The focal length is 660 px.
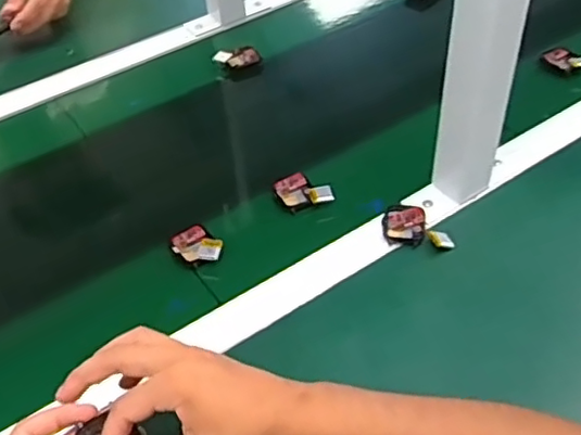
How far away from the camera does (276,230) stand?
618mm

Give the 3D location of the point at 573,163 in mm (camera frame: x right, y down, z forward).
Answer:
(278, -53, 651)

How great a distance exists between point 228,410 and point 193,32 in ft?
1.952

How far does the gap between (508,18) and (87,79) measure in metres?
0.537

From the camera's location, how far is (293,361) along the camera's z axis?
1.719ft

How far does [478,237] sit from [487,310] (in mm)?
71

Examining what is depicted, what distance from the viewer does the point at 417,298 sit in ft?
1.808

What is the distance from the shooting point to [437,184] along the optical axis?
2.064 feet

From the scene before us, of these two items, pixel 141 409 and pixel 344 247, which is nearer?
pixel 141 409

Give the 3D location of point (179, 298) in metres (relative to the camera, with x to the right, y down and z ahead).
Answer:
(-0.097, 0.072, 0.578)

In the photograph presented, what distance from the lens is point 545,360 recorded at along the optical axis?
1.671 feet

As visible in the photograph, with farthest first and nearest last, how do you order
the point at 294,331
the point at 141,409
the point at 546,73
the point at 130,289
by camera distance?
the point at 546,73 > the point at 130,289 > the point at 294,331 > the point at 141,409

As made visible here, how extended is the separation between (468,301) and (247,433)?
0.233 meters

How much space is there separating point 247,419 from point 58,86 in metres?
0.565

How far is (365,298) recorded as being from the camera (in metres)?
0.557

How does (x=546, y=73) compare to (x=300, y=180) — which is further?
(x=546, y=73)

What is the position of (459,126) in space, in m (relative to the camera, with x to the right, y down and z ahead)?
(0.147, -0.079, 0.574)

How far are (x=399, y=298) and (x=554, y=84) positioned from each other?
1.194 feet

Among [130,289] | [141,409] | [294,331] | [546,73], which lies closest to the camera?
[141,409]

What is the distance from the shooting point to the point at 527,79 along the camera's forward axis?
2.495ft

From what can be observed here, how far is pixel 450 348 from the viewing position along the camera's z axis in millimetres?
525

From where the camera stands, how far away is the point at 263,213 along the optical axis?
632 millimetres

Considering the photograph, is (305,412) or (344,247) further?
(344,247)
